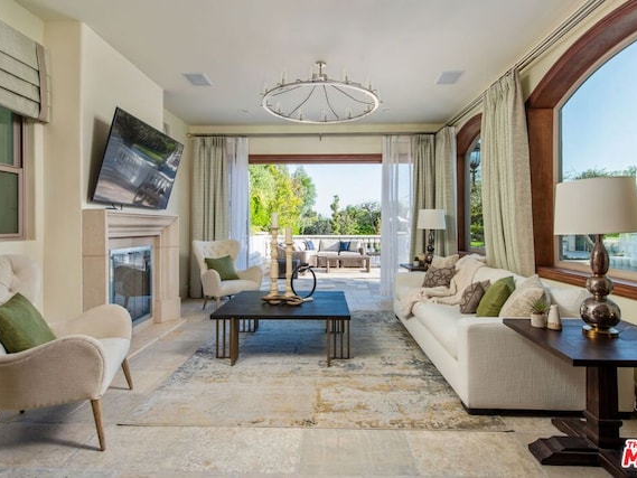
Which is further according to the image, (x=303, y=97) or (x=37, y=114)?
(x=303, y=97)

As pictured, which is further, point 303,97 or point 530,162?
point 303,97

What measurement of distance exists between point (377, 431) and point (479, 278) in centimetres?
212

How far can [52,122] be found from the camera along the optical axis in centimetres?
319

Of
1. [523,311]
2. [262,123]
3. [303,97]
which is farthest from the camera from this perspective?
[262,123]

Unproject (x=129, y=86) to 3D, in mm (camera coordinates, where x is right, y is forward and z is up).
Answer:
(-1807, 3896, 1455)

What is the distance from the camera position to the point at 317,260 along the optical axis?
1002 cm

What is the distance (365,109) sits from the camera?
536 cm

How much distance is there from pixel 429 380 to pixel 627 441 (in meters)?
1.21

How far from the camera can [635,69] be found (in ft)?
9.04

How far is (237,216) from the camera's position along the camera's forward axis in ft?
20.3

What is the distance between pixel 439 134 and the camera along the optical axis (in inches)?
234

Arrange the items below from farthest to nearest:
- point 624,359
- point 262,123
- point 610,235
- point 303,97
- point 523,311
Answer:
point 262,123 > point 303,97 > point 610,235 > point 523,311 > point 624,359

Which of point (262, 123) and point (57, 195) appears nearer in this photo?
point (57, 195)

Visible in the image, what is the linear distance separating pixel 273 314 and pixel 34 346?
5.33ft

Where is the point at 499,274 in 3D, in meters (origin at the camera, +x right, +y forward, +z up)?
(1.55, 3.48, -0.31)

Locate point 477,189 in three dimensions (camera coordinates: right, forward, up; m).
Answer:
(2.11, 5.43, 0.66)

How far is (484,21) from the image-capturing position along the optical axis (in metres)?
3.11

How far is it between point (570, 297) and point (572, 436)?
86 cm

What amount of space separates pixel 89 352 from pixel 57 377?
7.6 inches

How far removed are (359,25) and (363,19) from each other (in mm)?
84

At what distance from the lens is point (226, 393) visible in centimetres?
267

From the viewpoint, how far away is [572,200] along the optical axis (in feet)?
6.47
